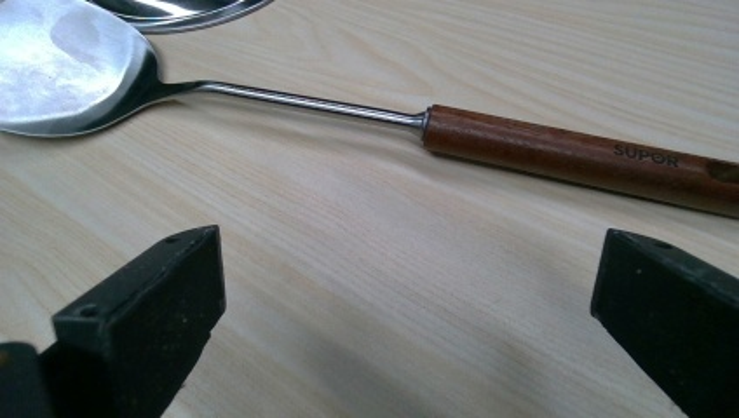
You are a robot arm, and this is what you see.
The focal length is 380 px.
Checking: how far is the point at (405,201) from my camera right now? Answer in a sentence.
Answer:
The camera is separated from the point at (405,201) by 147 millimetres.
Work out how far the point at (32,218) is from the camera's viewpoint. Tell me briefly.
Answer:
The point at (32,218) sits 148 millimetres from the camera.
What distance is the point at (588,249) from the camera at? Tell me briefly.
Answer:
The depth at the point at (588,249) is 134 millimetres.
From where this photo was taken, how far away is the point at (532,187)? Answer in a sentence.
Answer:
The camera is separated from the point at (532,187) by 149 millimetres.
